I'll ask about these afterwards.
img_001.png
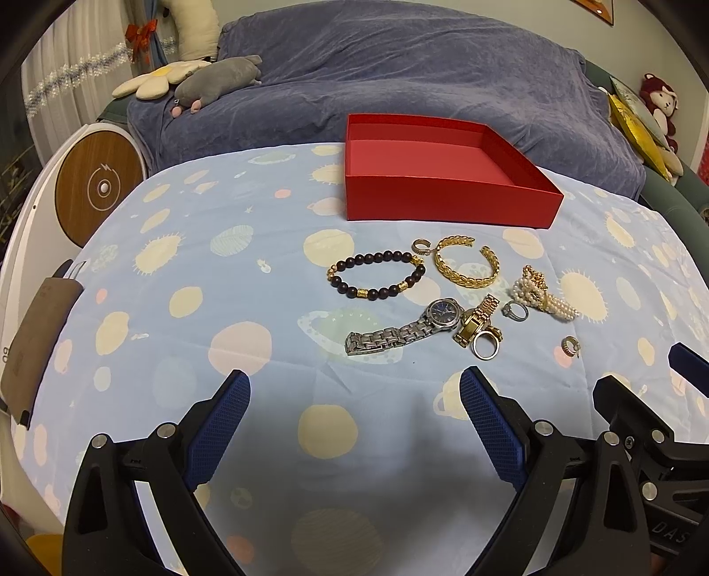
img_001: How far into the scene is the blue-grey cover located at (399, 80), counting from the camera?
That's 828 millimetres.
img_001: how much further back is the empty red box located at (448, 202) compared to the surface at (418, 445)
105 millimetres farther.
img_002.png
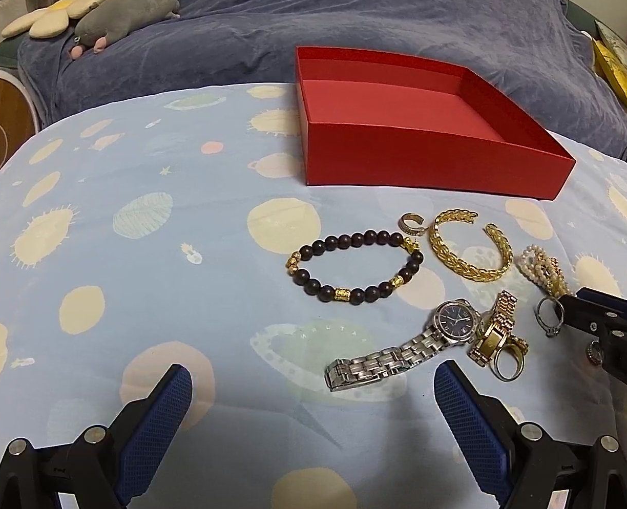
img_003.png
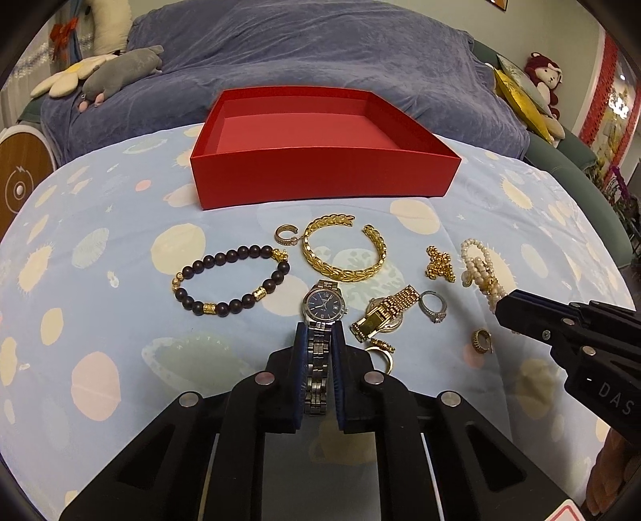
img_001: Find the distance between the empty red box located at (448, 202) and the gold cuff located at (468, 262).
I'd say 64 millimetres.
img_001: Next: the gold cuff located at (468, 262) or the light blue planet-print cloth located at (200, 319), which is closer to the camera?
Looks like the light blue planet-print cloth.
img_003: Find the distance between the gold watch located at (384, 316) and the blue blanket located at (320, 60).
About 1127 millimetres apart.
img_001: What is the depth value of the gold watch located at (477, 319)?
I'd say 177 millimetres.
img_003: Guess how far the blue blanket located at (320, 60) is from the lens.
785 millimetres or so.
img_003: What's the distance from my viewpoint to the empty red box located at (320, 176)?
Its depth is about 188 millimetres.
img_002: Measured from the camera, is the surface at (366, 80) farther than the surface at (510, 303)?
Yes.
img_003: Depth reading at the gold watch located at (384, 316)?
Estimated at 143 millimetres.
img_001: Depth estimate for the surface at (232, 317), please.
The surface at (232, 317) sits about 195 millimetres away.
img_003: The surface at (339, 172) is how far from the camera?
I'd estimate 189 millimetres.
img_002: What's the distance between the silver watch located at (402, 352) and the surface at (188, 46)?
Close to 907 millimetres.
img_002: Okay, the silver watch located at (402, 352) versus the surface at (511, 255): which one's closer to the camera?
The silver watch located at (402, 352) is in front.
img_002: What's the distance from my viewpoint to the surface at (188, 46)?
Approximately 681 millimetres.
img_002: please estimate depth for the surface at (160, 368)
I'd say 131 millimetres.
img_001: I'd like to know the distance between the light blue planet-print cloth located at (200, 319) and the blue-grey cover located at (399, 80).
Around 1125 millimetres, point to point.
